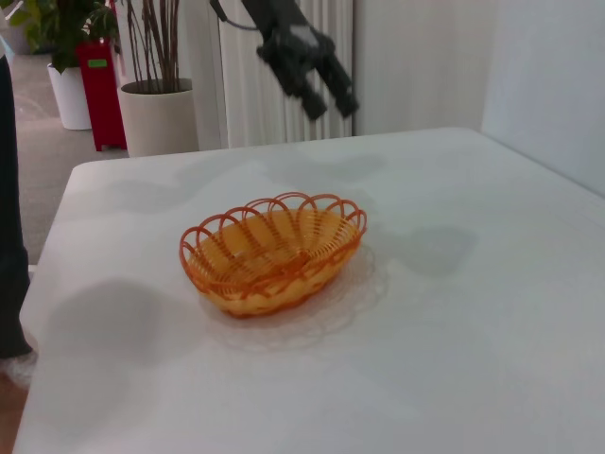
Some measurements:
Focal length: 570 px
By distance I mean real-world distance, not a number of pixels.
Measure the point at (53,15) to the point at (586,155), straight line.
About 10.4 ft.

Can you tell how far the point at (25,168) is from the camera?
About 9.8 ft.

Does the beige plant pot seen at (159,113) or the point at (112,112) sit farther from the camera?
The point at (112,112).

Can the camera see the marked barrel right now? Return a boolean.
False

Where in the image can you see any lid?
Not in the image.

